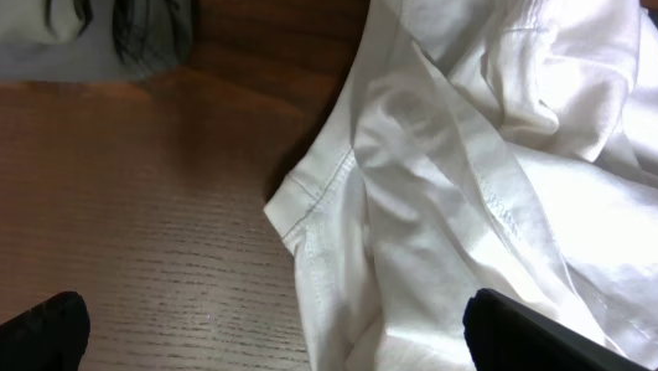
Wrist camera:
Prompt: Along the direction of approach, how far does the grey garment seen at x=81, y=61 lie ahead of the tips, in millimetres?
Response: 97 mm.

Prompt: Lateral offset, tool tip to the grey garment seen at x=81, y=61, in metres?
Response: Left 0.081 m.

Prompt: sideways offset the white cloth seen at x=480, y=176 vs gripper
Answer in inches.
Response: Right 3.2 in.

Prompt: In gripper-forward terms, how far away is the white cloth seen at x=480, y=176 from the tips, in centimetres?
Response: 7.2 cm.

